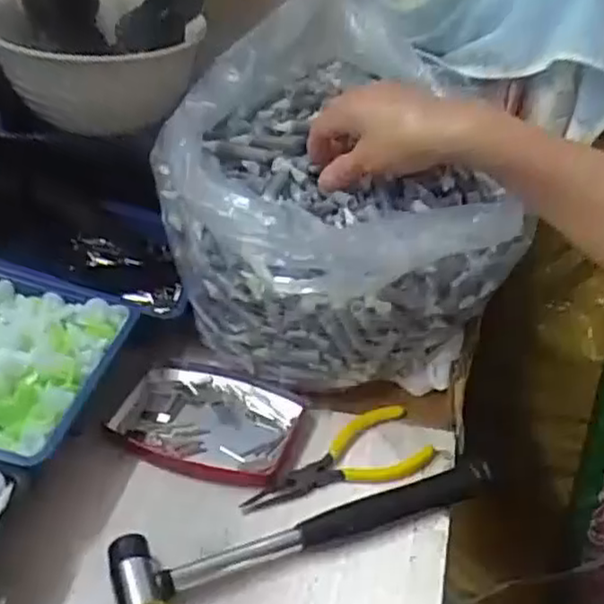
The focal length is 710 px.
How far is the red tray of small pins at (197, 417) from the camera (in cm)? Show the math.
Opposite edges: (124, 399), (300, 455)
Actual size across the view ≈ 12.4 cm
Size in the image = √((300 - 124)² + (455 - 399)²) = 185 px
Depth = focal length × actual size / size in the image = 710 × 12.4 / 185 = 47.6 cm
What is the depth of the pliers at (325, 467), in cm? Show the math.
Opposite edges: (239, 505), (435, 456)
Actual size across the view ≈ 13.1 cm
Size in the image = √((435 - 239)² + (505 - 456)²) = 202 px
Depth = focal length × actual size / size in the image = 710 × 13.1 / 202 = 46.0 cm
